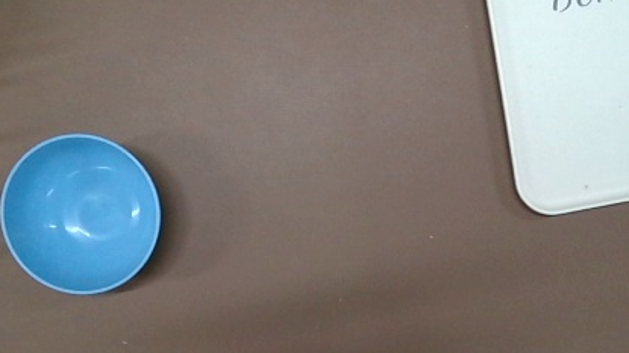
Input: Would you mind estimating how wide the blue bowl is?
Output: 13.0 centimeters
